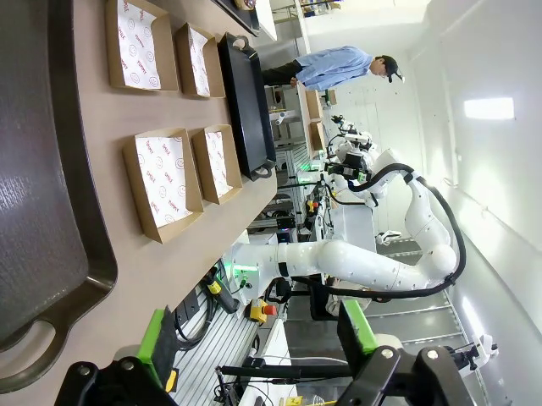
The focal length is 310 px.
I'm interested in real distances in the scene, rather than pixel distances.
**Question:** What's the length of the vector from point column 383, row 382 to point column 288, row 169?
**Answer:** 2.629 meters

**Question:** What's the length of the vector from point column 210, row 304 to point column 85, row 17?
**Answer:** 0.751 meters

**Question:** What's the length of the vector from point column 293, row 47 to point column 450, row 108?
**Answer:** 2.229 meters

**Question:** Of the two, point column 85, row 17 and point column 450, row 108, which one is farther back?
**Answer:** point column 450, row 108

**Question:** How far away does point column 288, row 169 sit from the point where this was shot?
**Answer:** 2.669 meters

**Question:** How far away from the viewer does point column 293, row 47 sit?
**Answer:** 3.714 meters

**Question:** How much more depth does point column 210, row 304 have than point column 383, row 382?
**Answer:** 0.755 meters

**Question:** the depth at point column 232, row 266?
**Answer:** 0.970 meters

